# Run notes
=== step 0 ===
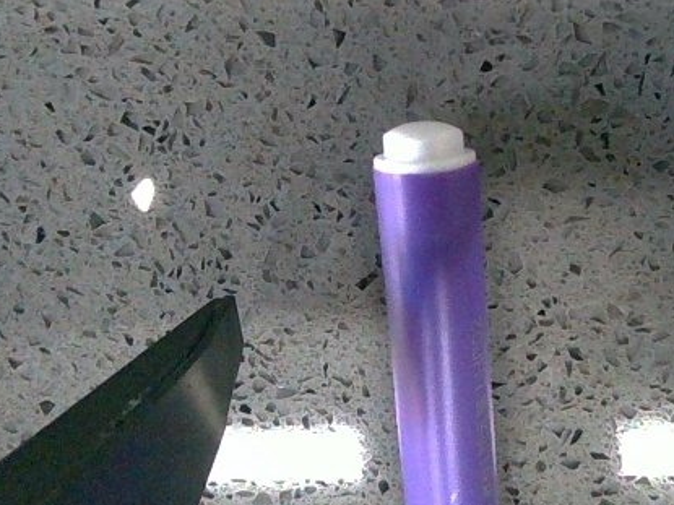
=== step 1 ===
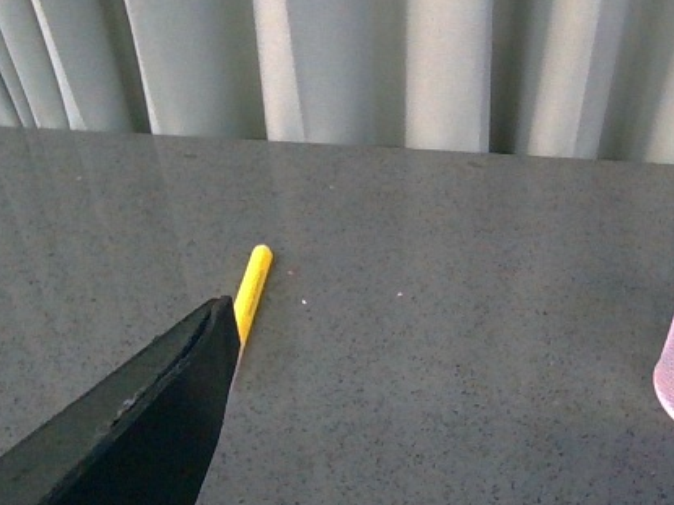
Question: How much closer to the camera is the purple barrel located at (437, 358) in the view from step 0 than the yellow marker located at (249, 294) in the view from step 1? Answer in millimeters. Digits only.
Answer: 352

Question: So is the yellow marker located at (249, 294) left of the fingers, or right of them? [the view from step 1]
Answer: left

